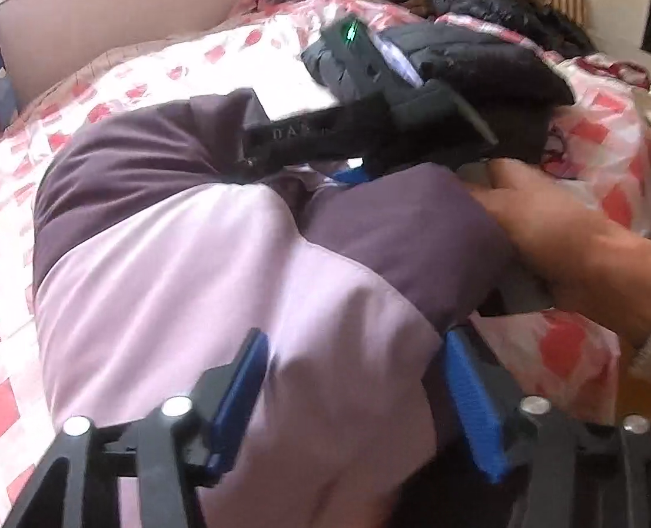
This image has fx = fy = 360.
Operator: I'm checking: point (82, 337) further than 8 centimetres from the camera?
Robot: Yep
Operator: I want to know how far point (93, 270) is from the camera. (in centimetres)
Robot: The depth is 14.6 centimetres.
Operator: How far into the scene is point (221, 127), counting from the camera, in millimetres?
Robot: That's 209 millimetres.
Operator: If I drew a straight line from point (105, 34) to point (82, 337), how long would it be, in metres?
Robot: The distance is about 1.179 metres.
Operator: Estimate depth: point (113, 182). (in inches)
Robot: 7.2 inches, roughly.
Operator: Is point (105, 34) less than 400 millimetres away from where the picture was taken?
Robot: Nope
